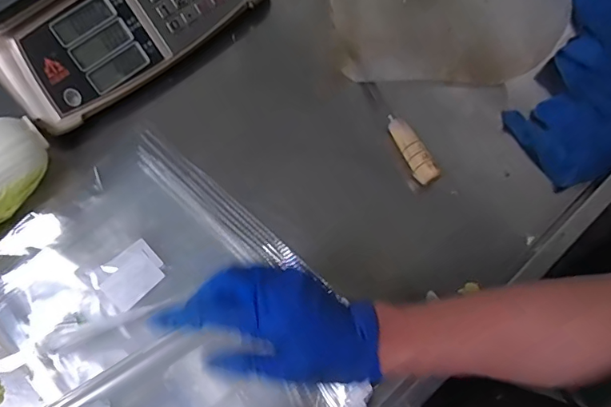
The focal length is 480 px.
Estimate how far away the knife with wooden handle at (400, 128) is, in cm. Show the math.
Endpoints: (369, 82), (431, 185)
Actual span: about 14.4 cm
Apparent span = sqrt((431 - 369)^2 + (185 - 82)^2) = 120 px
Distance = focal length * actual span / apparent span = 480 * 14.4 / 120 = 57.6 cm
